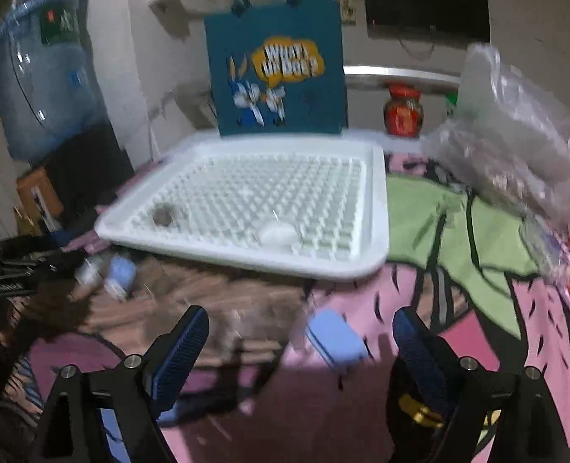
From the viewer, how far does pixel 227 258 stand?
0.183m

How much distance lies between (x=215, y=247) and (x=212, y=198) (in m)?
0.129

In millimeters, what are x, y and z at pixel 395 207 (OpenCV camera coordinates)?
(121, -28, 265)

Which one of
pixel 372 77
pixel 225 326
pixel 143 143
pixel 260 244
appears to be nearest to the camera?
pixel 225 326

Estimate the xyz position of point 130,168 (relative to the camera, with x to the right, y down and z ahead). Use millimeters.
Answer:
(-414, -169, 584)

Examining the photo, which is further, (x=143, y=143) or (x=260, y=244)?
(x=143, y=143)

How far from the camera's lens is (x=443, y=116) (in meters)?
0.446

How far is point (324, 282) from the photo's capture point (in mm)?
198

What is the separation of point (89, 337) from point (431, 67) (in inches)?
68.79

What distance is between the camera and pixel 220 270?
0.222 meters

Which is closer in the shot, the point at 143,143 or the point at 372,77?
the point at 372,77

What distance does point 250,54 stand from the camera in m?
0.408

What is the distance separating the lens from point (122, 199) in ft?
0.960

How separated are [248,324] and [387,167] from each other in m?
0.283

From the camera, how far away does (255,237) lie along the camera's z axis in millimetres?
233

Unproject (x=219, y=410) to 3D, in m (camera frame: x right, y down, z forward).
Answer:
(-0.042, 0.109, 0.126)

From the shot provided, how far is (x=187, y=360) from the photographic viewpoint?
0.084 meters

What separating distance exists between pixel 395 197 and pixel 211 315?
9.26 inches

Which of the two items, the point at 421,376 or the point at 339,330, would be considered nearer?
the point at 421,376

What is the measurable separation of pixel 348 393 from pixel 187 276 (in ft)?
0.549

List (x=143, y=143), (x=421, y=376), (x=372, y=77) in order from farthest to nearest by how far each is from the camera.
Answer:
(x=143, y=143) > (x=372, y=77) > (x=421, y=376)

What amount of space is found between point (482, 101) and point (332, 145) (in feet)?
0.735

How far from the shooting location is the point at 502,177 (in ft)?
0.728
